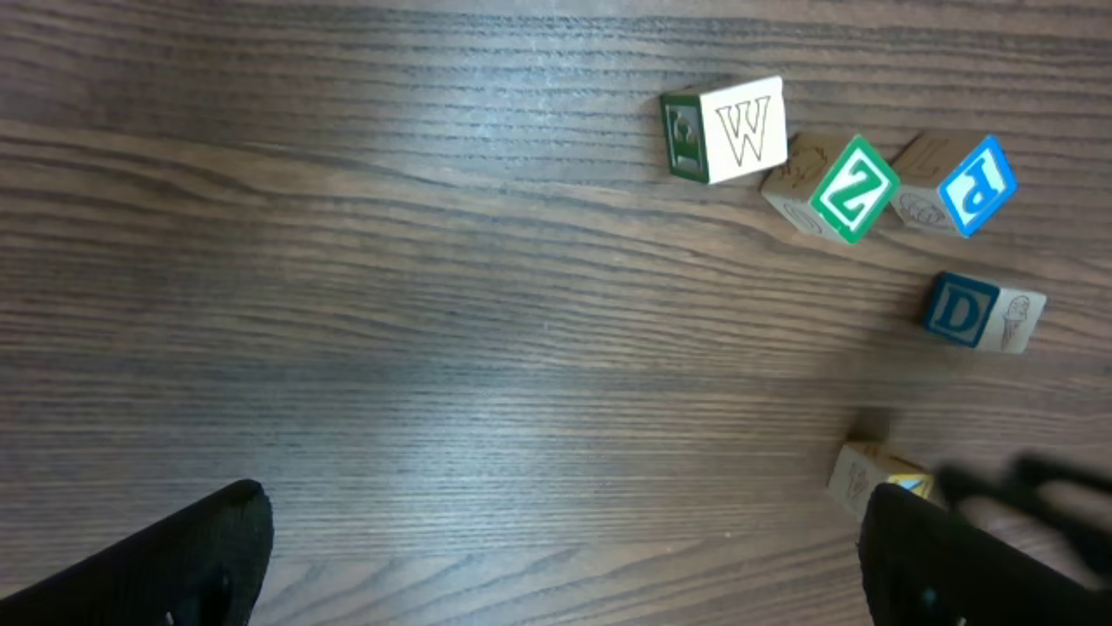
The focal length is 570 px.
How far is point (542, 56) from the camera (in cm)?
19.0
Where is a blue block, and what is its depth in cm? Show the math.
Pixel: (963, 301)
Opposite edges: (951, 340), (971, 279)
Span in the image = √((971 - 951)² + (340 - 279)²) = 64 px
Real span ≈ 2.9 cm
Depth = focal length × real span / span in the image = 570 × 2.9 / 64 = 25.8 cm
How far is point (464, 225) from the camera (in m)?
0.201
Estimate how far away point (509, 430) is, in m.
0.233
